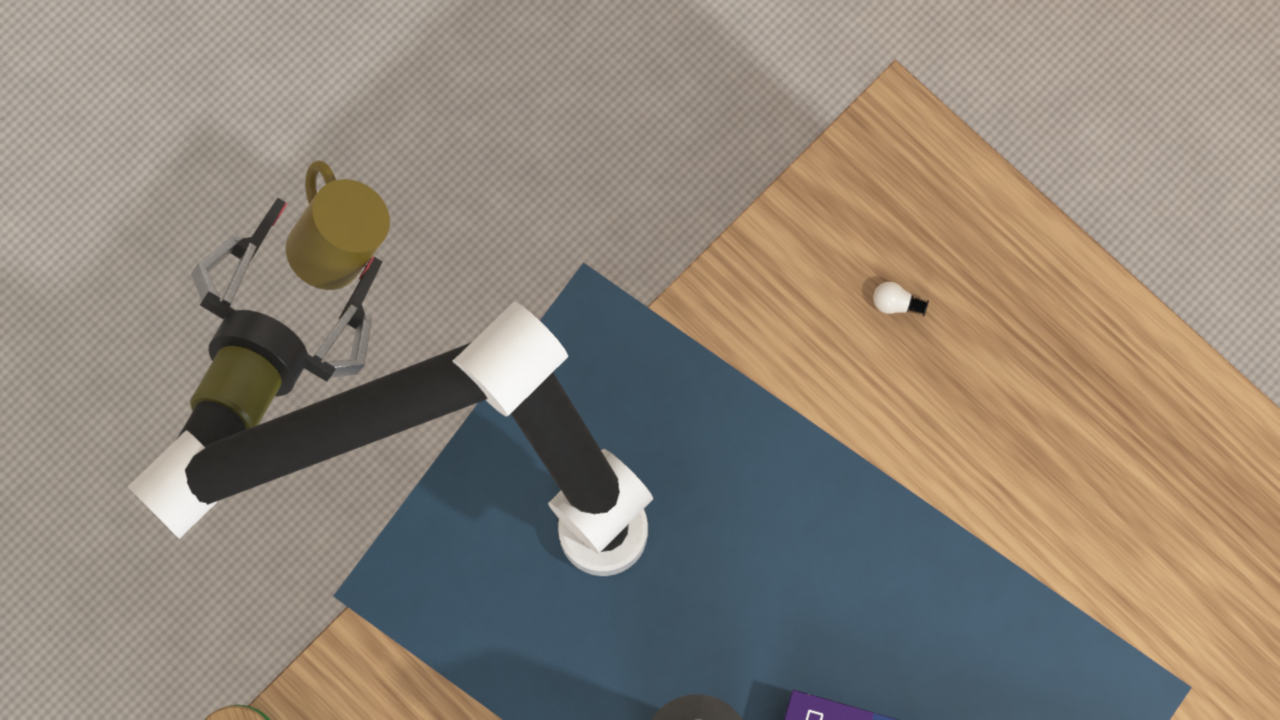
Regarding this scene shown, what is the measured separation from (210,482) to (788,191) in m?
0.66

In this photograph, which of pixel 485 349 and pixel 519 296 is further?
pixel 519 296

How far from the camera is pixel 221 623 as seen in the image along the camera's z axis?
333.2cm

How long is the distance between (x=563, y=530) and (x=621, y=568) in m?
0.06

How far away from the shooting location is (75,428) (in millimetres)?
3383

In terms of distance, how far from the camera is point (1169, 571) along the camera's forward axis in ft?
8.82

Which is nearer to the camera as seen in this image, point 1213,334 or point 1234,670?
point 1234,670

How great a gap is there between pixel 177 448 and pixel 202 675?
3.103ft

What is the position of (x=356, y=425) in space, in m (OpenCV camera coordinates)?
(-0.222, 0.051, 2.345)

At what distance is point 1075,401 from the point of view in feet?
8.93

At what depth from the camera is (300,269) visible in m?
2.60

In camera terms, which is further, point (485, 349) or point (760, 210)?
point (760, 210)

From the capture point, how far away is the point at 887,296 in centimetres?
271.6

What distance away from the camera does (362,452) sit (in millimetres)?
3376

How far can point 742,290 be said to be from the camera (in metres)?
2.75

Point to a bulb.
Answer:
[897, 300]

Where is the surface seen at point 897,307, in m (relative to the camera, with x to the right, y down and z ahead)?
(0.234, -0.048, 2.721)

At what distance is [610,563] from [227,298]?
0.42 metres
